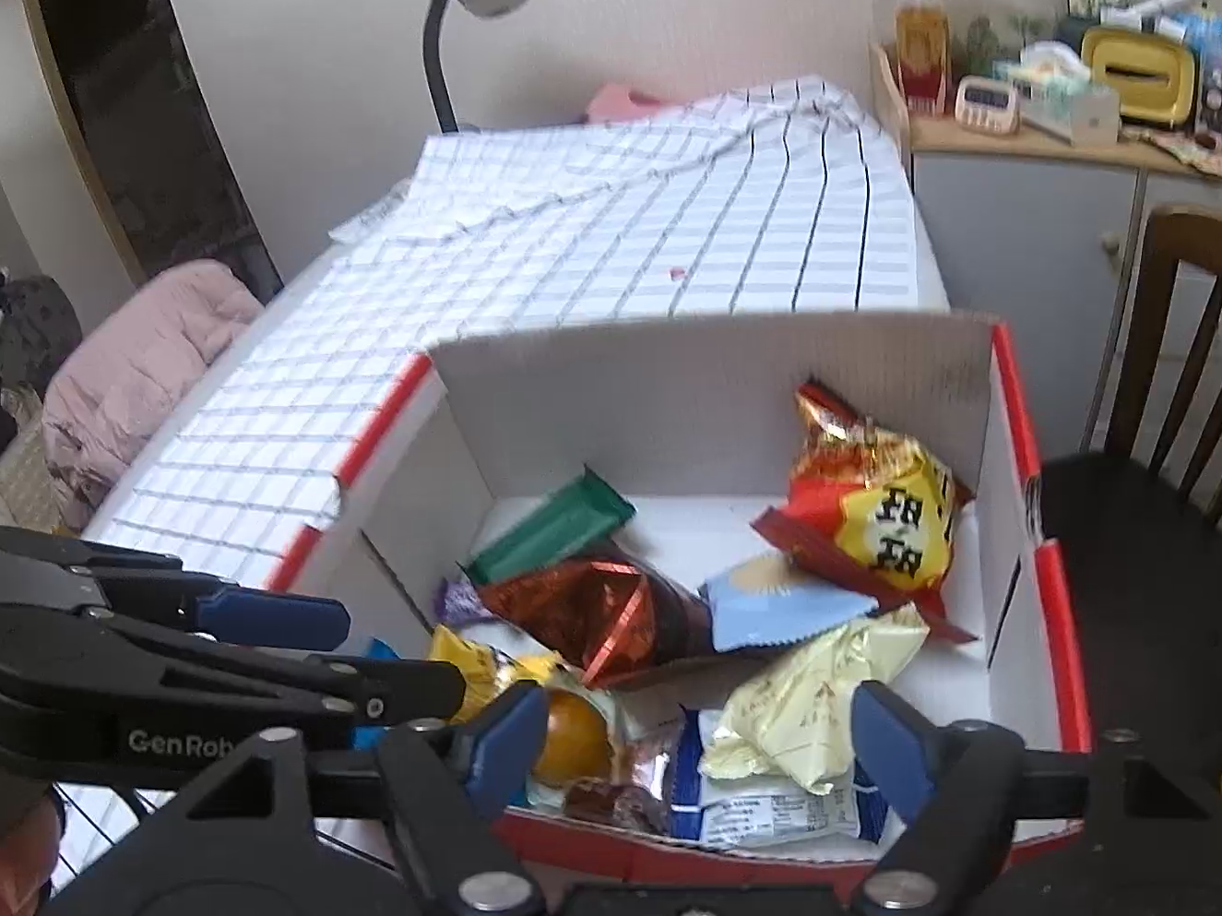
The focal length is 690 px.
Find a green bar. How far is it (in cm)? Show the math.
Position in the image: (551, 528)
Edges: (477, 587), (615, 490)
Size in the image = sqrt((615 - 477)**2 + (587 - 490)**2) = 169 px
Real size ~ 8.5 cm
Depth = focal length * real size / size in the image = 690 * 8.5 / 169 = 34.7 cm
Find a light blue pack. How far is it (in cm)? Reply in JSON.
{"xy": [770, 611], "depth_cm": 25.8}
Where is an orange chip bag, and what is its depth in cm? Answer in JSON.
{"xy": [872, 505], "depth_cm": 26.0}
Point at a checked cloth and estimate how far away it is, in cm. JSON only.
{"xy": [622, 245], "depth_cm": 61.3}
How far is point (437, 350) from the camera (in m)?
0.32
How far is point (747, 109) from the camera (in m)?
0.77
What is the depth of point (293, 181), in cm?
107.5
